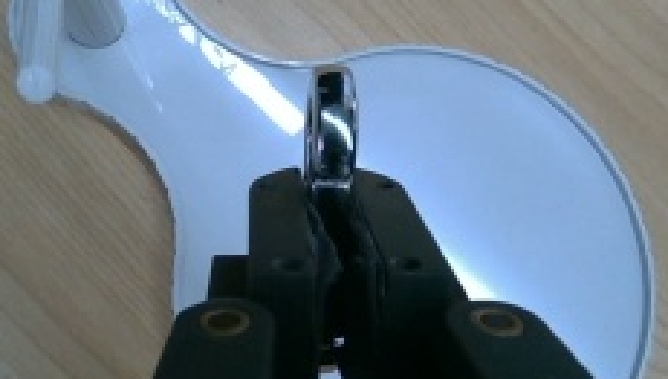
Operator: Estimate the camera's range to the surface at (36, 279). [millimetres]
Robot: 208 millimetres
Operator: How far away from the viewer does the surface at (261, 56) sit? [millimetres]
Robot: 229 millimetres
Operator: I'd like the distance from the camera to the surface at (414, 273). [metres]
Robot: 0.080 metres
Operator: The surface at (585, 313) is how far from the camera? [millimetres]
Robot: 229 millimetres
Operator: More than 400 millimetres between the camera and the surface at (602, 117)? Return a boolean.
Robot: false
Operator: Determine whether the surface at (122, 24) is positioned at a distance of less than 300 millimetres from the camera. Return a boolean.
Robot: true
